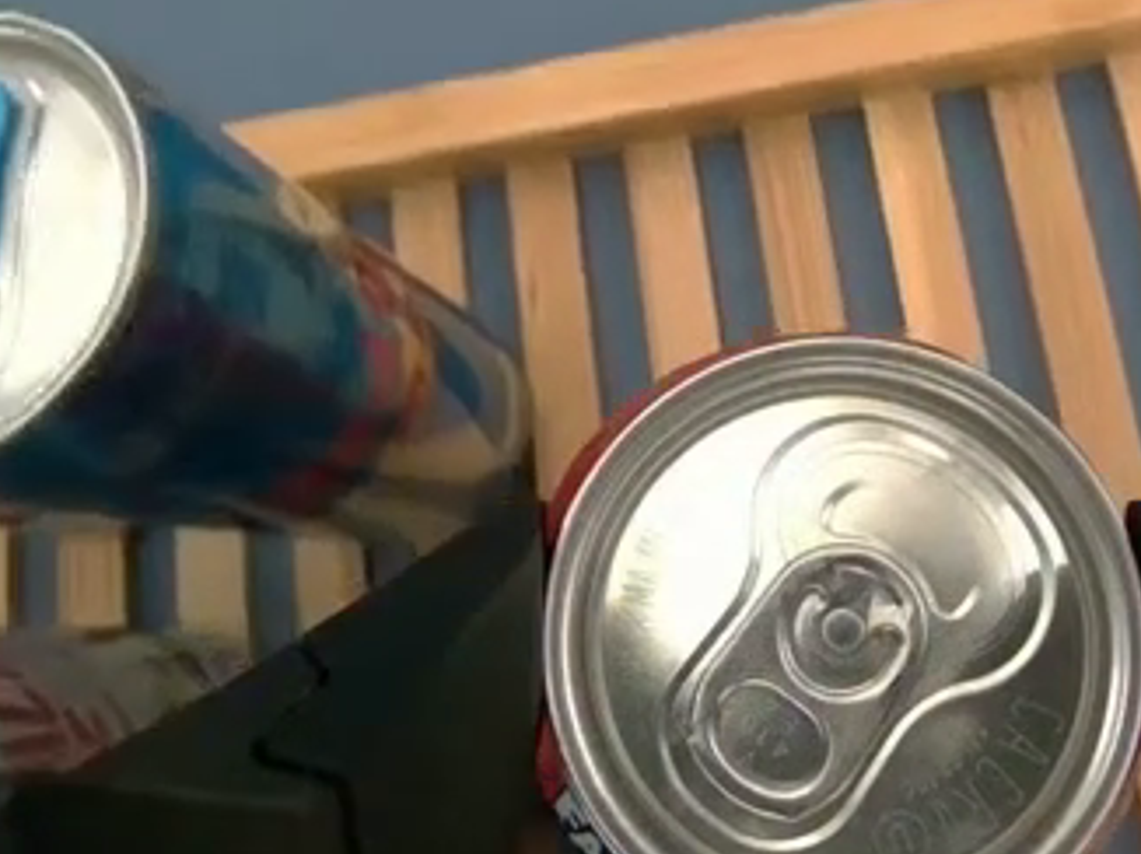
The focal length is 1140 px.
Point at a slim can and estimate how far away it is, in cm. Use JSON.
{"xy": [43, 316], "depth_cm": 11.1}
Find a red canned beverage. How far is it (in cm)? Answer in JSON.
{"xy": [845, 733], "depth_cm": 11.0}
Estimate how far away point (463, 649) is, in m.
0.077
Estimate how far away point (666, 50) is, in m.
0.250
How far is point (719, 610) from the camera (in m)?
0.111
